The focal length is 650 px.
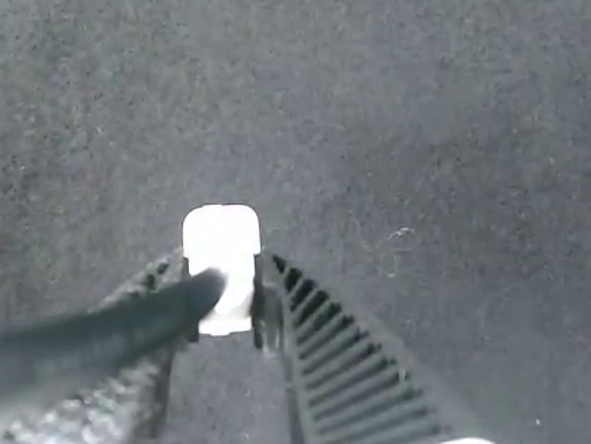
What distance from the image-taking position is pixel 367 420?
0.089 metres

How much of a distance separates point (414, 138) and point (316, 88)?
3.2 centimetres

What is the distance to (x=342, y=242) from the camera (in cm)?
18.3

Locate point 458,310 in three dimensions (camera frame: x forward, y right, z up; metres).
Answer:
(0.179, 0.044, -0.024)

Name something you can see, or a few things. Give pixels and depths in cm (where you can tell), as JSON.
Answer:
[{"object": "small white plug", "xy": [223, 252], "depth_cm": 12.4}, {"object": "black cord", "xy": [9, 357]}]

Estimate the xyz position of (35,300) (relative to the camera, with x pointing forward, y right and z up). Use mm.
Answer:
(190, -77, -23)

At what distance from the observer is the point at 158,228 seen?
0.620 feet

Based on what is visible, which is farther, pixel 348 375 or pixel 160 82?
pixel 160 82

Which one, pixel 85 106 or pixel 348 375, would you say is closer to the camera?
pixel 348 375

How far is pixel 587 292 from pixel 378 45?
0.289 ft

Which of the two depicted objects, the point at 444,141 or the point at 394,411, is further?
the point at 444,141

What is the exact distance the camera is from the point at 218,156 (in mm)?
189

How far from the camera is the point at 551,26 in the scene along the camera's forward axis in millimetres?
183

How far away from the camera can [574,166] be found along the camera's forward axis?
179 millimetres

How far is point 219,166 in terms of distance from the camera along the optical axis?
189 mm

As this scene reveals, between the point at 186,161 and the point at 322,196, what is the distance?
0.041 meters

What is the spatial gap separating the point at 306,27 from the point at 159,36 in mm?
45

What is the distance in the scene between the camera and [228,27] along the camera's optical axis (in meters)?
0.192
